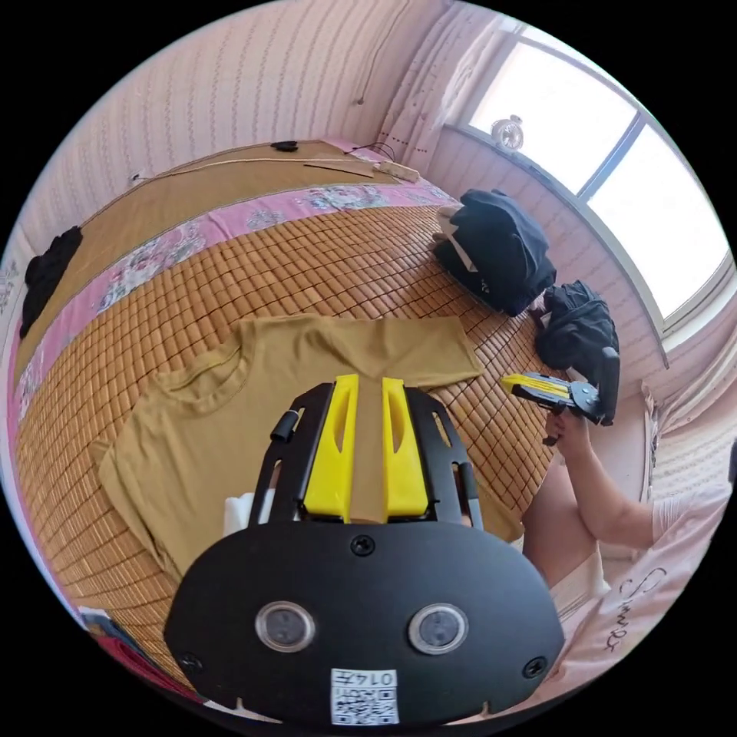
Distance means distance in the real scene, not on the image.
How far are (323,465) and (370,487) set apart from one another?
0.232m

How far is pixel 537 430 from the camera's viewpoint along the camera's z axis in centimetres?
39.7

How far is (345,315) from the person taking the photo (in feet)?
1.209

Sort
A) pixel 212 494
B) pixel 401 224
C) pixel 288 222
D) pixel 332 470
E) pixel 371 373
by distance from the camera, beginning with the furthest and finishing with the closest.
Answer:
pixel 401 224 → pixel 288 222 → pixel 371 373 → pixel 212 494 → pixel 332 470

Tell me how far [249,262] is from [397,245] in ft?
1.174

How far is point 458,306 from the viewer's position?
1.529 ft

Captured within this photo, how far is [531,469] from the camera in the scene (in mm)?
353

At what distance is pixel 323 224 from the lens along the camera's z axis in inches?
18.09

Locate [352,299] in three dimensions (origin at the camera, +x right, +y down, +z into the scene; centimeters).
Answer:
(-3.4, -14.4, 38.6)

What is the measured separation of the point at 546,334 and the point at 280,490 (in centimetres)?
65.6

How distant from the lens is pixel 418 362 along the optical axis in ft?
1.214

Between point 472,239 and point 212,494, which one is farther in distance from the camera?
point 472,239

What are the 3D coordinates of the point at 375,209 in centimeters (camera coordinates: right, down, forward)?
(1.2, -52.3, 55.6)

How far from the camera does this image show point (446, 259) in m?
0.475

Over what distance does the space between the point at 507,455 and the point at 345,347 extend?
0.360 meters

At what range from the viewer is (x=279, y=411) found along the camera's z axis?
282 mm

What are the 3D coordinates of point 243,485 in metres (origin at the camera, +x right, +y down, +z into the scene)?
(-0.164, 0.139, 0.231)

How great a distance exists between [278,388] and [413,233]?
561 mm

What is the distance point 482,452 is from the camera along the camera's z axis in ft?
1.107

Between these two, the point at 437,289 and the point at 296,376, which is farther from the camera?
the point at 437,289

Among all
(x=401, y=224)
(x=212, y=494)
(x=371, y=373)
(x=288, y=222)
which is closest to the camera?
(x=212, y=494)

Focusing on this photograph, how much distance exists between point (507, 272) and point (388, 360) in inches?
11.86
